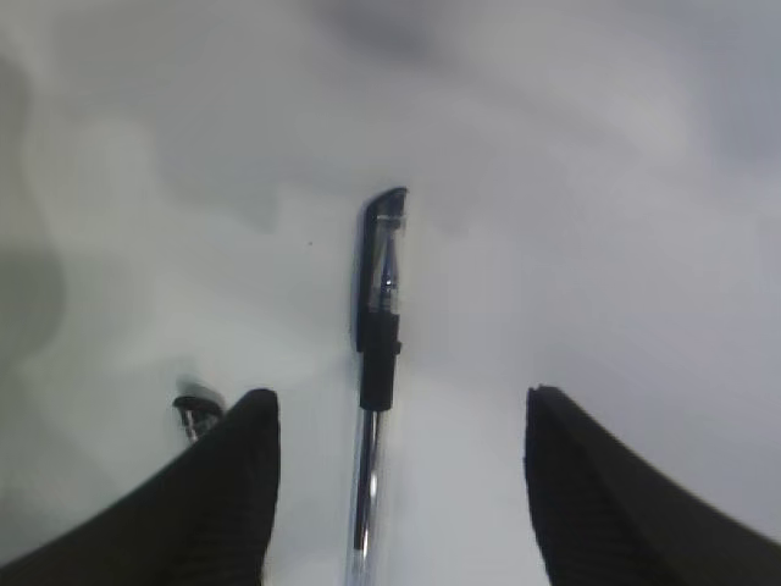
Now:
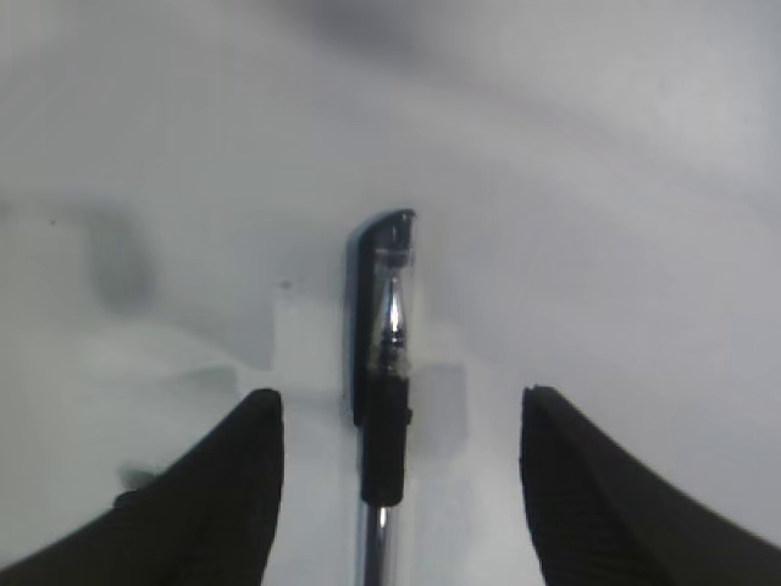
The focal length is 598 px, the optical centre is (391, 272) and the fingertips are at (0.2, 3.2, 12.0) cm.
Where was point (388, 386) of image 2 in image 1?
[383, 318]
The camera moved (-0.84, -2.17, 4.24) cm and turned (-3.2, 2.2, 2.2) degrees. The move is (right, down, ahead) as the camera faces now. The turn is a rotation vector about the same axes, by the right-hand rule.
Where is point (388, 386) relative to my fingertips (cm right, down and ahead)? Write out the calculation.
Match in image 1: (383, 318)
Lens distortion: small
With the camera's turn undone = (383, 318) rotated by (3.2, -2.2, -2.2) degrees = (361, 285)
Disparity in y = 285 - 386 = -101 px
Pixels from centre = 285 - 272 = 13 px
Depth = (focal length * move down - pixels from centre * move ahead) / disparity = (598 * (-2.17) - 13 * 4.24) / (-101) = (-1297.66 - 55.12) / (-101) = -1352.78 / (-101) = 13.4 cm
Right of the camera = (x - centre x) * depth / focal length = (388 - 391) * 13.4 / 598 = -0.1 cm
Down from the camera = (y - centre y) * depth / focal length = (386 - 272) * 13.4 / 598 = 2.6 cm
From the fingertips = (right, down, depth) - fingertips = (-0.1, 2.6, 13.4) - (0.2, 3.2, 12.0) = (-0.3, -0.6, 1.4) cm
Would closing now pinch that exact spot? no
